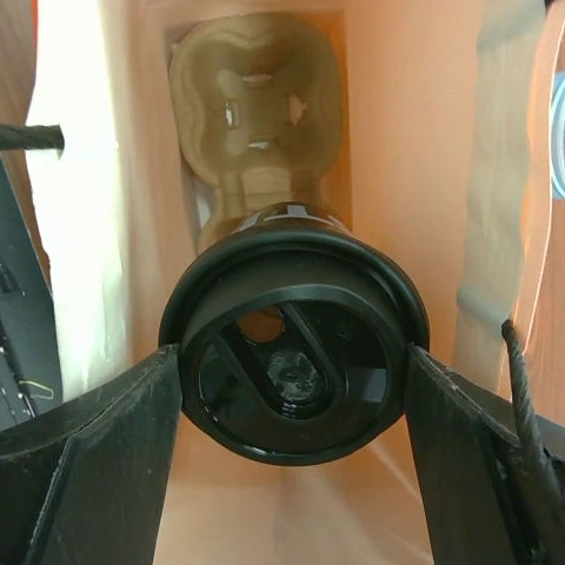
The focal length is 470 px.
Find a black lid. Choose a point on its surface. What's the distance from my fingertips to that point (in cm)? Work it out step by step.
Where the fingertips would meet: pixel (291, 345), depth ≈ 14.9 cm
Black lid: pixel (292, 320), depth ≈ 13.1 cm
Forward = object depth - fingertip depth = 13.1 - 14.9 = -1.8 cm
Right of the fingertips ≈ 0.1 cm
Down from the fingertips ≈ -0.9 cm
Straight-line distance = √(forward² + right² + down²) = √((-1.8)² + 0.1² + (-0.9)²) = 2.0 cm
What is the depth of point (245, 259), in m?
0.140
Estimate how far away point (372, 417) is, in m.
0.143
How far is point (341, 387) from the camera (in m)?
0.138
